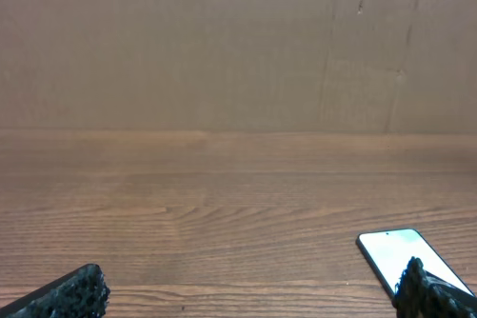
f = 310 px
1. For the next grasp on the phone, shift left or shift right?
right
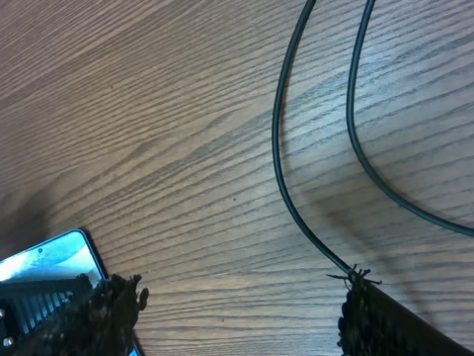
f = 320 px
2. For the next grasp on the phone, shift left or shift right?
left
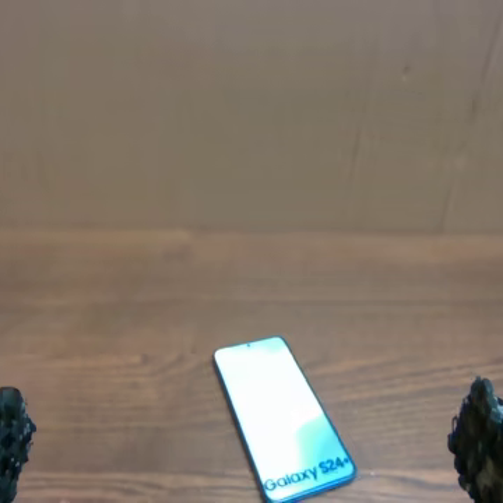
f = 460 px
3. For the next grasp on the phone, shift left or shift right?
right
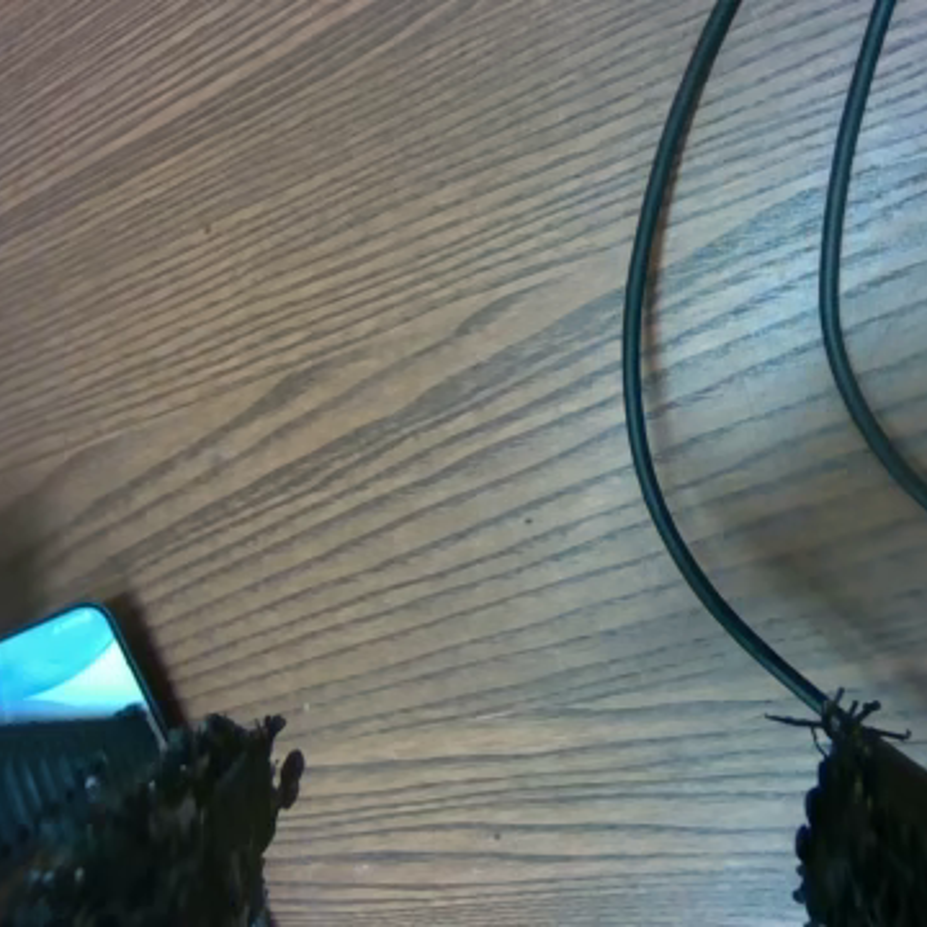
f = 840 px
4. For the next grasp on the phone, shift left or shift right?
left
